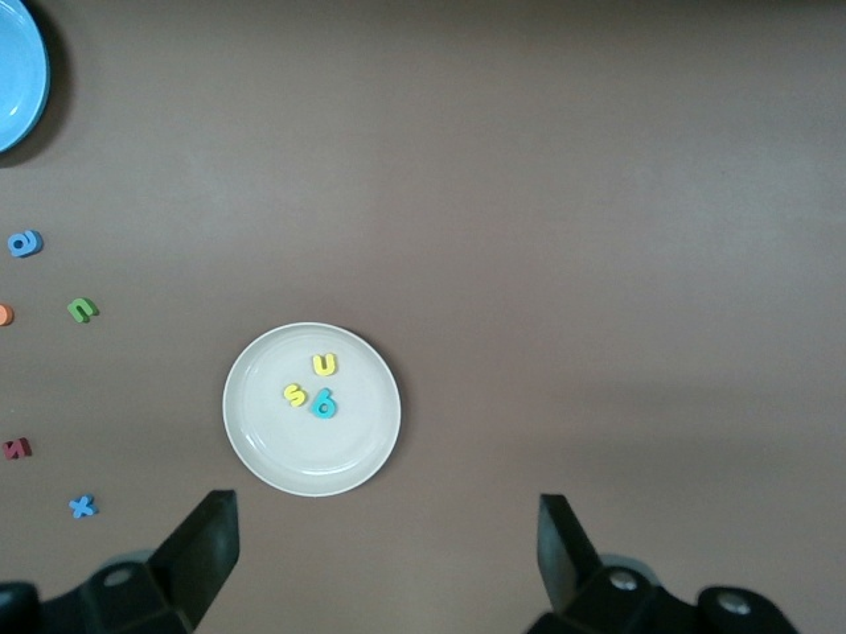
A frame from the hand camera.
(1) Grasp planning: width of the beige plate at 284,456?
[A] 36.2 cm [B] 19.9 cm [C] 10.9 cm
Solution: B
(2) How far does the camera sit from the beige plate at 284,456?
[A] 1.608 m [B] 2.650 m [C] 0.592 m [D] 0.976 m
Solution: C
